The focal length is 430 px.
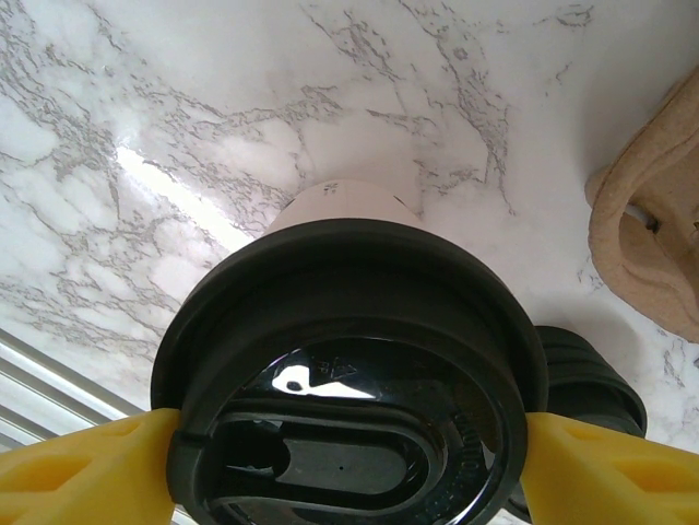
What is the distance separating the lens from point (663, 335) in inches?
8.76

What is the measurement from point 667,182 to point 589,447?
0.521ft

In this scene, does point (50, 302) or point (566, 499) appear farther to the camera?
point (50, 302)

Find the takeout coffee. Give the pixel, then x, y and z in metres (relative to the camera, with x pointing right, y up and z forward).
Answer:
[350,328], at (0.000, -0.010, 0.072)

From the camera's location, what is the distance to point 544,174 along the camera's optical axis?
18.6 cm

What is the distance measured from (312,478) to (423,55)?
15.2 cm

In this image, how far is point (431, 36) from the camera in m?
0.163

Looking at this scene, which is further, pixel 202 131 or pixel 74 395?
pixel 74 395

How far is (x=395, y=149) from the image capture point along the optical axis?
0.181 m

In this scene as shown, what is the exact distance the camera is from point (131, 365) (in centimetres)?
22.3

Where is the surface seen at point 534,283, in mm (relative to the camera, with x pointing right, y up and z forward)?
(90, -9, 208)

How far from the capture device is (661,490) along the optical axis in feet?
0.215

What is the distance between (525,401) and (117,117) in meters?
0.179

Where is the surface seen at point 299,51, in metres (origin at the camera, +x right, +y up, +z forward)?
(-0.019, 0.082, 0.165)

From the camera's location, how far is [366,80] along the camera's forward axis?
0.556 ft

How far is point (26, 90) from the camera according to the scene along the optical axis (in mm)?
168

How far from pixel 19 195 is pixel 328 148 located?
0.136 m

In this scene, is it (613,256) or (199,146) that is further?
(199,146)
